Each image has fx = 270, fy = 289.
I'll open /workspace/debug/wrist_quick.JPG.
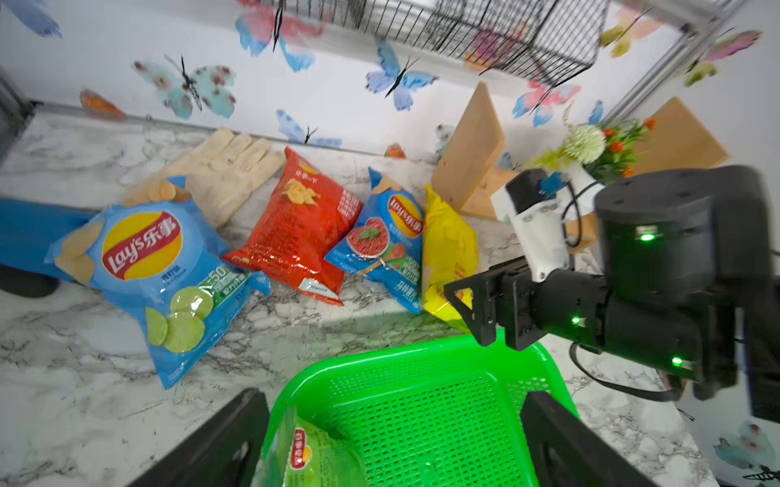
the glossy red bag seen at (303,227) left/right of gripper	left
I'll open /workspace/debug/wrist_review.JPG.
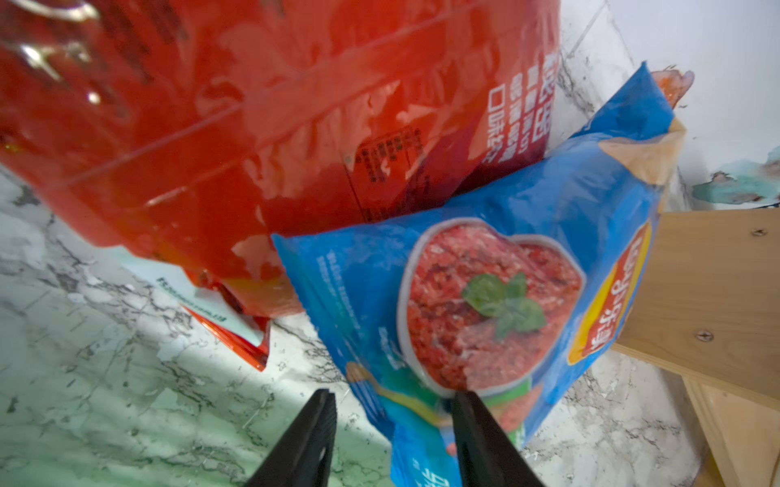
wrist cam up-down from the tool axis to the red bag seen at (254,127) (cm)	8.3 up
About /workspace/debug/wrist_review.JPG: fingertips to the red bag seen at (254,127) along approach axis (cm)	1.1
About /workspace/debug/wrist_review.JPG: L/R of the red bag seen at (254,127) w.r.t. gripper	left
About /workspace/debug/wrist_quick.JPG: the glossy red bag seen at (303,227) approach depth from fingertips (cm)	29.6
